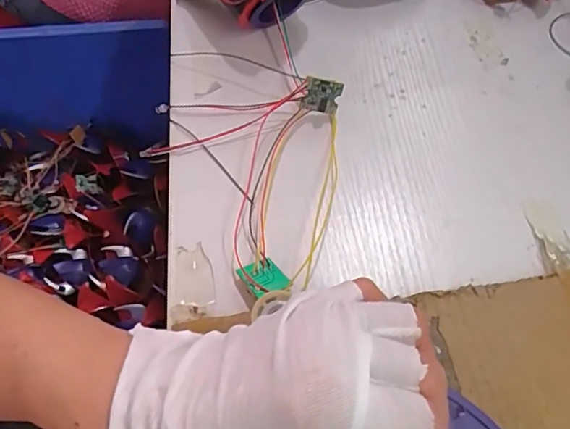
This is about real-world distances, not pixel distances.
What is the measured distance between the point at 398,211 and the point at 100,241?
0.441 meters

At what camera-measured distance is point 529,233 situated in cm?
28.8

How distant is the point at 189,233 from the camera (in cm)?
29.1

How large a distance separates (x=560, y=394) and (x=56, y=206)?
60.7 cm

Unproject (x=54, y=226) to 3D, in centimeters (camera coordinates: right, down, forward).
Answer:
(-29.8, 1.5, 64.5)

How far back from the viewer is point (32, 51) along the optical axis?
61.5 centimetres

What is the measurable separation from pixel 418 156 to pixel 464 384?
143 mm

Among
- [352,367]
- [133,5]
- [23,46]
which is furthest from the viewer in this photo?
[133,5]

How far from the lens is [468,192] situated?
0.306 meters

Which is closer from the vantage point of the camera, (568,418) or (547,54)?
(568,418)

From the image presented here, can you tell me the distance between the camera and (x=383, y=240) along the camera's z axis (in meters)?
0.287

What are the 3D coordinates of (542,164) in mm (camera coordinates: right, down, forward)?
(165, -32, 319)

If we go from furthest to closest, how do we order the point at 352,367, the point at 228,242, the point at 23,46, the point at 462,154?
the point at 23,46
the point at 462,154
the point at 228,242
the point at 352,367

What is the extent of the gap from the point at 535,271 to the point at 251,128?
19.1cm

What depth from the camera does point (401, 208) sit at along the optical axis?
0.985 ft

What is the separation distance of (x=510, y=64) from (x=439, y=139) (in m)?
0.092

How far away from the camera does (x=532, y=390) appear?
0.238 metres

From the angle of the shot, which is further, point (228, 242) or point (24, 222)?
point (24, 222)

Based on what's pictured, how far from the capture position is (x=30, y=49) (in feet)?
2.010

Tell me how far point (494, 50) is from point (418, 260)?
0.189 meters

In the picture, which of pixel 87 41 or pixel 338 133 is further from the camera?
pixel 87 41

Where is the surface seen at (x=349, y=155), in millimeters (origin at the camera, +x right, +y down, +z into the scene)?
(41, -38, 320)

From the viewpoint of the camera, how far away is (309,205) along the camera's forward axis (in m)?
0.302
